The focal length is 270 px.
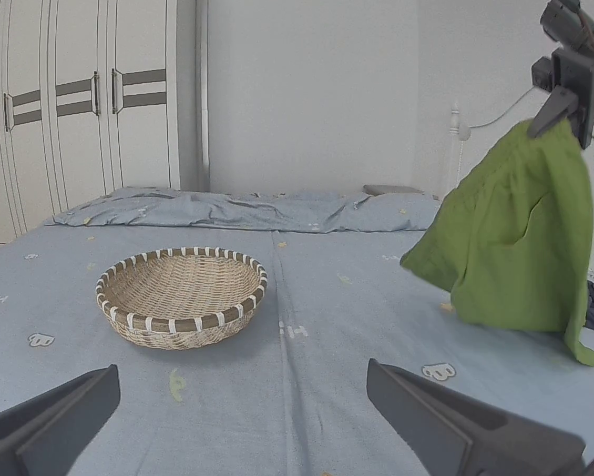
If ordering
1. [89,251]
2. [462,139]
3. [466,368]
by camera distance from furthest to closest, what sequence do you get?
[462,139] > [89,251] > [466,368]

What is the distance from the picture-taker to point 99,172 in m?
1.222

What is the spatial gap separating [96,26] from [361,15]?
172.6 cm

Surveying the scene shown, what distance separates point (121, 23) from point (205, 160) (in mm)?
1006

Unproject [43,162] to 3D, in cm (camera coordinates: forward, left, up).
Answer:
(112.0, 144.4, 44.8)

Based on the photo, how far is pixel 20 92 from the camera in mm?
947

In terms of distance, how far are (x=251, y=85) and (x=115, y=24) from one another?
93.6 cm

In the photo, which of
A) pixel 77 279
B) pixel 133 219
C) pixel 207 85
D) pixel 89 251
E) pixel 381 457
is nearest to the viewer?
pixel 381 457

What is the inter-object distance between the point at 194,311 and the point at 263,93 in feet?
5.548

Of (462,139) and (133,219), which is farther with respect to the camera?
(462,139)

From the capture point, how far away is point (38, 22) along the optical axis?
0.832 metres

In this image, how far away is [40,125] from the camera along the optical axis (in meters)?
1.046

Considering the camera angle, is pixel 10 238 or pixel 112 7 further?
pixel 10 238

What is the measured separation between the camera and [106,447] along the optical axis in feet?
0.623

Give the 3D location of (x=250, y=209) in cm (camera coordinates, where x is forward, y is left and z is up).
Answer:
(94.2, 16.1, 10.1)

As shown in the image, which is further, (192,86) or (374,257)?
(192,86)

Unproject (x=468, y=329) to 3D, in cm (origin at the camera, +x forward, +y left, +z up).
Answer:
(45.4, -31.7, -16.4)

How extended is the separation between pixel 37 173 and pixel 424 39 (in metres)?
2.723

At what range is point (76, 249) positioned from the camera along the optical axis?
24.50 inches

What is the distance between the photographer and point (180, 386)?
0.291 meters

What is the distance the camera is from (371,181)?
203.1 cm

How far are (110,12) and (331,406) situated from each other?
1.815 metres

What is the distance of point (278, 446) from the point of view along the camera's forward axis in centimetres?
23.9
